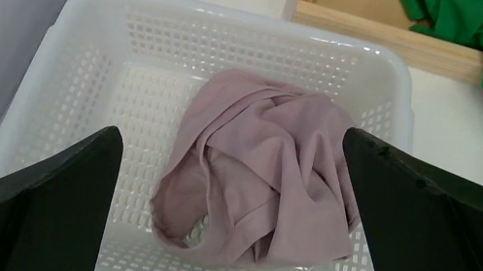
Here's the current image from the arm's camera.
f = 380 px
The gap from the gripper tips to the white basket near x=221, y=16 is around 24.5 centimetres.
